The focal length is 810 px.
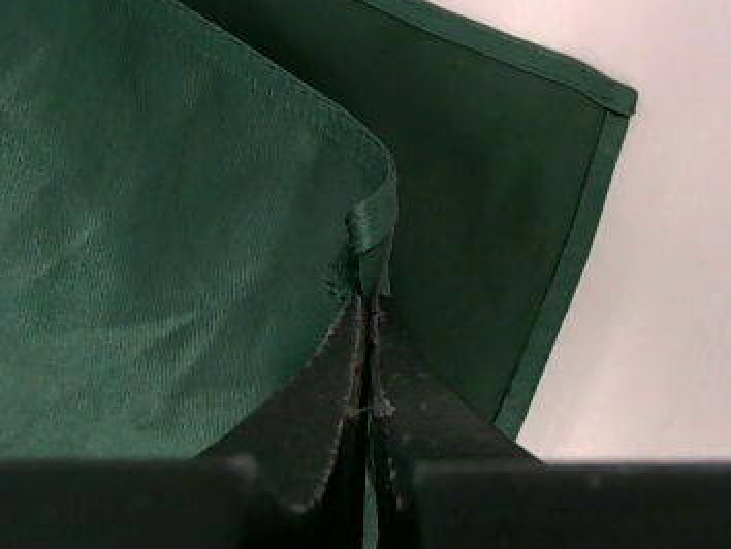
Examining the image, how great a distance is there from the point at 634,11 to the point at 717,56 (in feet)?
0.09

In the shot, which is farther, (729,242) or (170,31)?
(729,242)

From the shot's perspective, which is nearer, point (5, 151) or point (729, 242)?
point (5, 151)

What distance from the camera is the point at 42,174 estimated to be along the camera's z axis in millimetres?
217

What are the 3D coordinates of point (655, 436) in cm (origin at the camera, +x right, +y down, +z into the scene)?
(8.5, 4.7, 24.1)

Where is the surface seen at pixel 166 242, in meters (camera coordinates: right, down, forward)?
(-0.054, -0.009, 0.222)

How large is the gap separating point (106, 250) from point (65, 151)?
29mm

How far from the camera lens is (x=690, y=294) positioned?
0.24 m

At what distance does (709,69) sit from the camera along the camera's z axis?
0.23 m

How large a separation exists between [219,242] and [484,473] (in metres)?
0.19

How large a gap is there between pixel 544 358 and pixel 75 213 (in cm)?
13.7

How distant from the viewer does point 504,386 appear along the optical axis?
9.19 inches

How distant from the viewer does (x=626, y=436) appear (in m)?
0.24

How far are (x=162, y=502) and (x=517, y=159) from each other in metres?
0.20

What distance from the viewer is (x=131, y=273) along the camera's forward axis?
22.2 cm

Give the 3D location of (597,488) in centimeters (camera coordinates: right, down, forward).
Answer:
(1.2, 1.1, 4.2)

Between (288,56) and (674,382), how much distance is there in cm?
14.6

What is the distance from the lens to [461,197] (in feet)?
0.74

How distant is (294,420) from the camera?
0.10 meters

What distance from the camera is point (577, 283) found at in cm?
23.2
